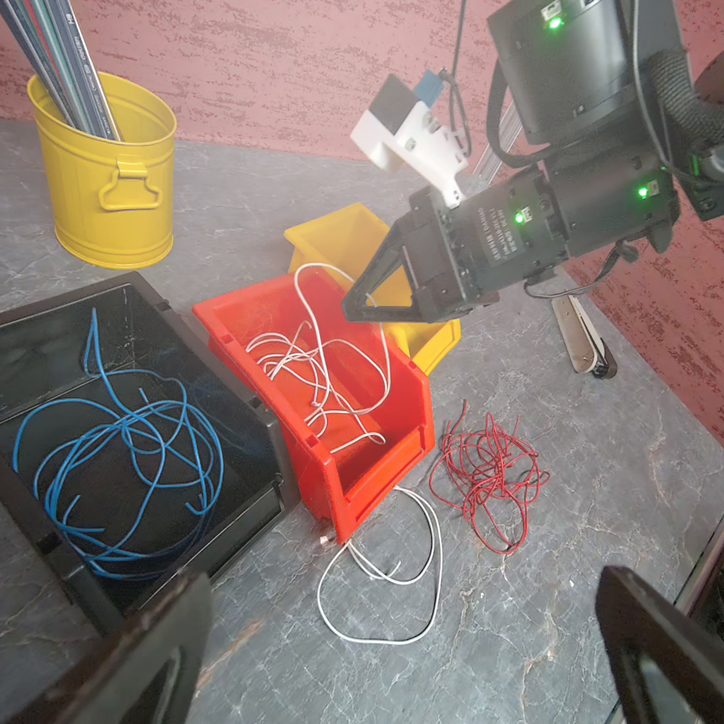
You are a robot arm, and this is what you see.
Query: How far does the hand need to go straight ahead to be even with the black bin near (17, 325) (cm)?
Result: 14.9
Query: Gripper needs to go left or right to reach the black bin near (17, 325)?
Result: left
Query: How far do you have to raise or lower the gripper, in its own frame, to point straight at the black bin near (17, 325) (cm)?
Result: up by 0.1
